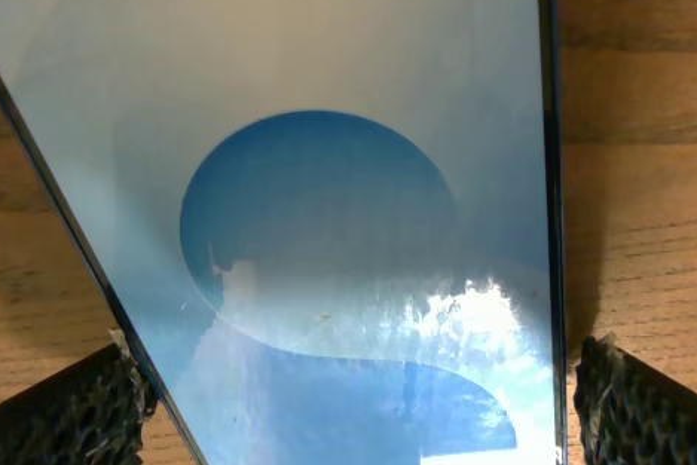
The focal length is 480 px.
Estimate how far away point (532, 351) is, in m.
0.09
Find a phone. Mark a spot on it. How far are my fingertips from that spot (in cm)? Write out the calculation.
Where the fingertips would meet: pixel (365, 370), depth ~ 9.5 cm
Phone: pixel (272, 88), depth ~ 7.2 cm
Forward = object depth - fingertip depth = 7.2 - 9.5 = -2.3 cm
Right of the fingertips ~ -1.4 cm
Down from the fingertips ~ -5.0 cm
Total distance = sqrt(forward**2 + right**2 + down**2) = sqrt((-2.3)**2 + (-1.4)**2 + (-5.0)**2) = 5.7 cm
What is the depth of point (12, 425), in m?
0.06
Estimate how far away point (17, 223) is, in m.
0.08
